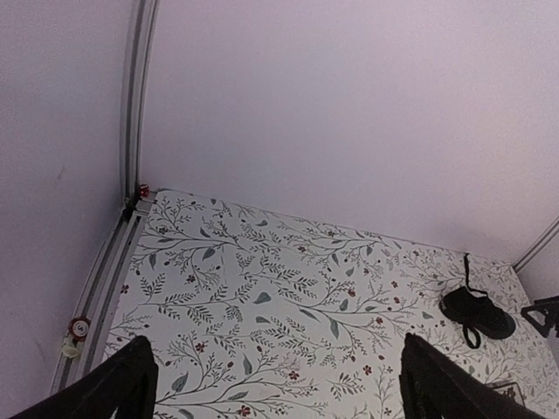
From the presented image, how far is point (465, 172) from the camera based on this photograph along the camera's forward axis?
0.560 meters

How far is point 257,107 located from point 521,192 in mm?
697

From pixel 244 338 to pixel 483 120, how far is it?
586mm

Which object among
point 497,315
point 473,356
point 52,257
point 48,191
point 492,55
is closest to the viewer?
point 48,191

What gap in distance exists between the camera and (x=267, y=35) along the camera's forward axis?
389 mm

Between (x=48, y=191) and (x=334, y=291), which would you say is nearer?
(x=48, y=191)

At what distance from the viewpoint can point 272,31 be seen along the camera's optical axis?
0.385 metres

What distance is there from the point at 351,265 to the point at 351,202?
0.434ft

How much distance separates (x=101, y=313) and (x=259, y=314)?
241mm

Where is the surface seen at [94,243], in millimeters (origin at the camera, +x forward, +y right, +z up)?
(433, -304, -63)

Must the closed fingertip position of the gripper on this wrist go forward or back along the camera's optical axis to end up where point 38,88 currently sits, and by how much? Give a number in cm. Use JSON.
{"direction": "forward", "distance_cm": 9.9}

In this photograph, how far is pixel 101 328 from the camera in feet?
1.144

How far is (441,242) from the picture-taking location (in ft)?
2.330

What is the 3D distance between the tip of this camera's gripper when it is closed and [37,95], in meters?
0.280

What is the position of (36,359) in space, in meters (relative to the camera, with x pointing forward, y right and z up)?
(0.248, -0.294, -0.188)

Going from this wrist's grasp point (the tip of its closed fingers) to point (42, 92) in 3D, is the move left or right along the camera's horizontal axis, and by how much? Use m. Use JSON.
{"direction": "left", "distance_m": 0.215}

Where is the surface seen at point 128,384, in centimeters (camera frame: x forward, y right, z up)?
(7.3, -4.6, -5.6)

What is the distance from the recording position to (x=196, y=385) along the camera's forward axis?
0.328 metres

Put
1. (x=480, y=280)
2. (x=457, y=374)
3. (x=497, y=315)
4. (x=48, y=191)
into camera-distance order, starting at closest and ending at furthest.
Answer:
(x=457, y=374) → (x=48, y=191) → (x=497, y=315) → (x=480, y=280)

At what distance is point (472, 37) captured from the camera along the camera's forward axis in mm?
371

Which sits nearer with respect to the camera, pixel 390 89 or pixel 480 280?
pixel 390 89

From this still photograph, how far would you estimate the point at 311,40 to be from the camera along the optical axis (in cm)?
39.5

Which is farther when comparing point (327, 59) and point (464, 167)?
point (464, 167)

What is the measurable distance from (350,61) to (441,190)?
362 mm

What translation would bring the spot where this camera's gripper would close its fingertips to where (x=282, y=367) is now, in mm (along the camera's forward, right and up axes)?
(288, 8, -180)

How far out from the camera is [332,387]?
14.85 inches

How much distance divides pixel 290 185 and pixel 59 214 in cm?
40.6
